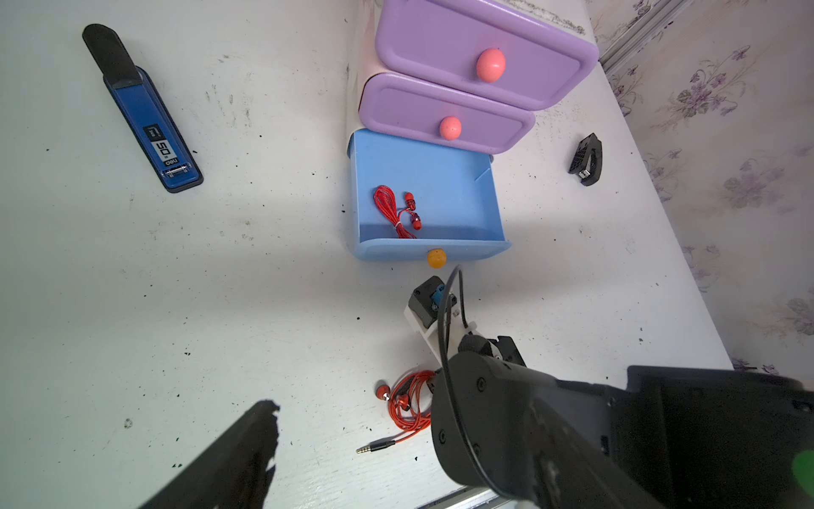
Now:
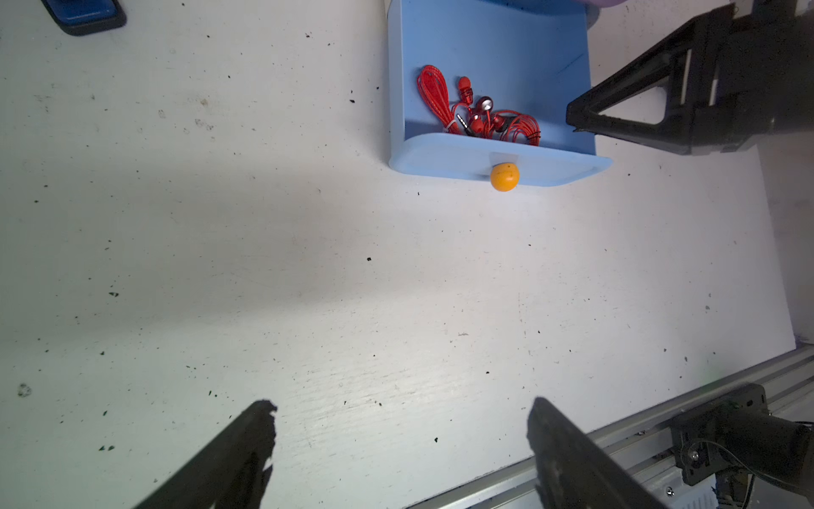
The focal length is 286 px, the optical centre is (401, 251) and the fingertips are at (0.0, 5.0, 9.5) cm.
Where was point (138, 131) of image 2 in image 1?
[207, 246]
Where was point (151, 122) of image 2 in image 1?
[215, 239]
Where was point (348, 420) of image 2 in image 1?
[347, 442]
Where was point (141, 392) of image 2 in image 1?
[201, 423]
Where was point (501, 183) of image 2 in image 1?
[433, 262]
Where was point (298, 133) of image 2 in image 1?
[307, 236]
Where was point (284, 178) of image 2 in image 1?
[298, 267]
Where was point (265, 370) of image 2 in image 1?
[285, 404]
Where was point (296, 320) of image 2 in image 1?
[307, 365]
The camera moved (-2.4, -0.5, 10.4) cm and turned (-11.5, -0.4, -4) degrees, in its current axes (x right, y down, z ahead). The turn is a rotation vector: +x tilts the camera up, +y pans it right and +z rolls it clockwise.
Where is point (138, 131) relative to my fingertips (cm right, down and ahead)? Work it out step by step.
Match in image 1: (207, 246)
Lens distortion: small
With the camera's turn undone = (207, 246) rotated by (11.5, 0.4, 4) degrees = (207, 174)
Parallax in x = 207 − 138 = 69 px
Pixels from centre = 207 − 401 = -194 px
Depth = (focal length × move right − pixels from centre × move ahead) / parallax = (286 × (-2.4) − (-194) × 10.4) / 69 = (-686.4 − (-2017.6)) / 69 = 1331.2 / 69 = 19.3 cm
Right of the camera ≈ -17.8 cm
Down from the camera ≈ -7.6 cm
Offset = (right, down, depth) − fingertips = (-17.8, -7.6, 19.3) − (0.0, 5.0, 9.5) = (-17.8, -12.6, 9.8) cm
Between the fingers? no
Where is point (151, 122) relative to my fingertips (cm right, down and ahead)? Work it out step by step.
Match in image 1: (215, 239)
Lens distortion: small
With the camera's turn undone = (215, 239) rotated by (11.5, 0.4, 4) degrees = (215, 167)
Parallax in x = 215 − 151 = 64 px
Pixels from centre = 215 − 401 = -186 px
Depth = (focal length × move right − pixels from centre × move ahead) / parallax = (286 × (-2.4) − (-186) × 10.4) / 64 = (-686.4 − (-1934.4)) / 64 = 1248 / 64 = 19.5 cm
Right of the camera ≈ -17.2 cm
Down from the camera ≈ -8.2 cm
Offset = (right, down, depth) − fingertips = (-17.2, -8.2, 19.5) − (0.0, 5.0, 9.5) = (-17.2, -13.2, 10.0) cm
Between the fingers? no
